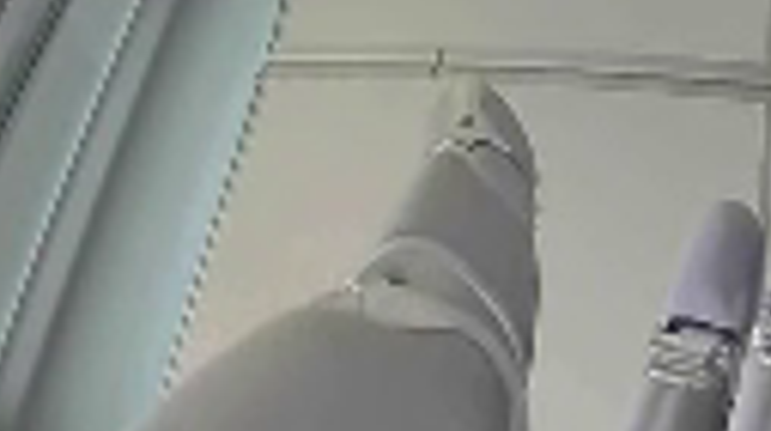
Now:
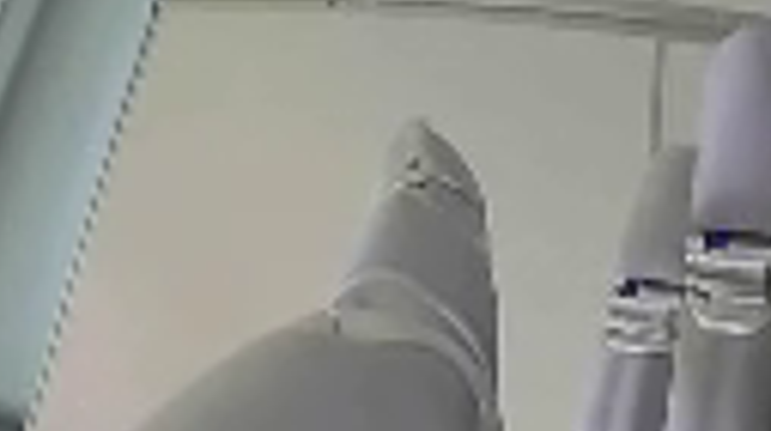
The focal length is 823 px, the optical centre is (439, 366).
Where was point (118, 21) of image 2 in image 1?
[227, 85]
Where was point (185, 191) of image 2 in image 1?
[293, 261]
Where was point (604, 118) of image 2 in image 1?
[716, 192]
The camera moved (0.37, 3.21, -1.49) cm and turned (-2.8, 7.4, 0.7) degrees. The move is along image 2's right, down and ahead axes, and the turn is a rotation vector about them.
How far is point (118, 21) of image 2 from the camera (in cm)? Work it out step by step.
Same point in image 1: (227, 85)
Lens distortion: too large to triangulate
Depth ~ 182.6 cm
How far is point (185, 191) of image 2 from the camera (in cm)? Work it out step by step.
Same point in image 1: (293, 261)
Lens distortion: too large to triangulate
Depth ~ 131.1 cm
